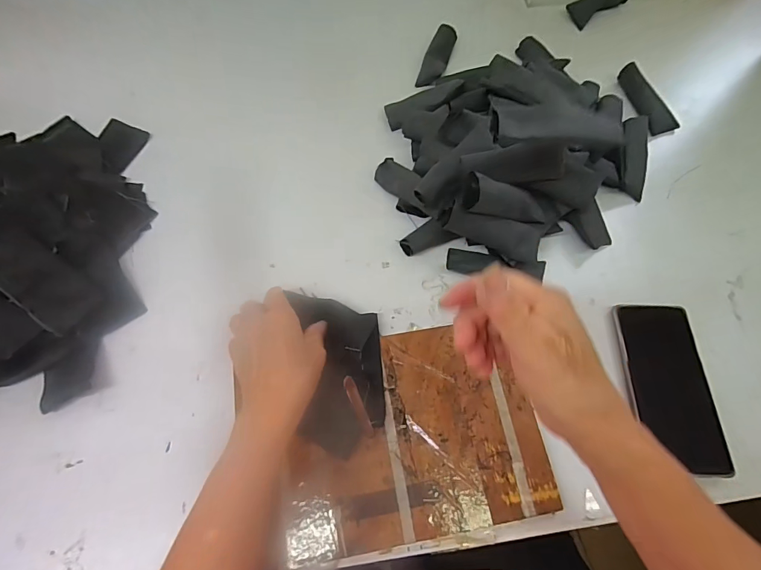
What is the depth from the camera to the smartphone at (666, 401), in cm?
38.5
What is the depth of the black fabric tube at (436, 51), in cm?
55.7
